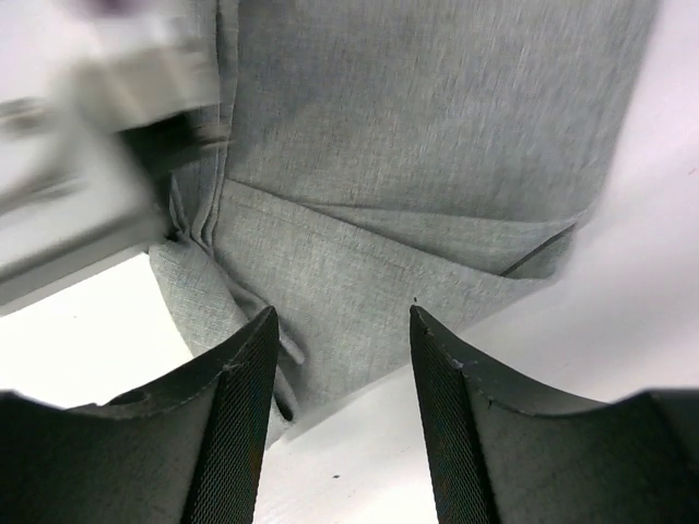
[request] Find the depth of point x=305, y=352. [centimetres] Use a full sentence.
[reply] Point x=305, y=352 sits 23.9 cm from the camera.
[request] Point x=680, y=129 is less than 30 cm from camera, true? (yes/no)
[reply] Yes.
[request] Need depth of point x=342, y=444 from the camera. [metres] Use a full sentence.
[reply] Seen from the camera, point x=342, y=444 lies at a depth of 0.242 m.
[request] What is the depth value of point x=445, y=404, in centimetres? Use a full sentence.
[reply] From the viewpoint of this photo, point x=445, y=404 is 9.6 cm away.
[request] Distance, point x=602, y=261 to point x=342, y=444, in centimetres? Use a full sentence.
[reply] As the crow flies, point x=602, y=261 to point x=342, y=444 is 17.0 cm.
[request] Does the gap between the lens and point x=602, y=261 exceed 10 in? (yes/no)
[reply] No.
